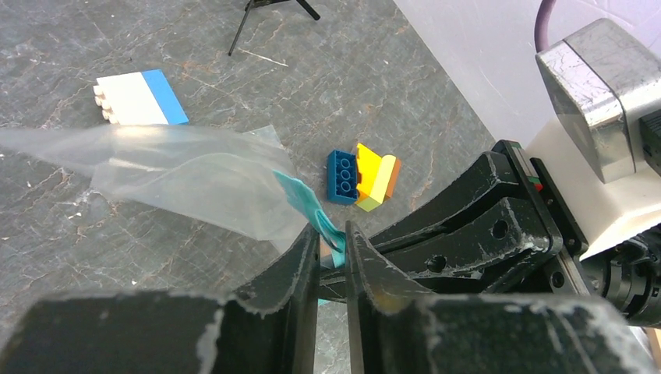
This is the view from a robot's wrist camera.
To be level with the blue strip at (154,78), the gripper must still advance 0.216 m.
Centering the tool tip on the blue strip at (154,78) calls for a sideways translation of 0.176 m to the left.
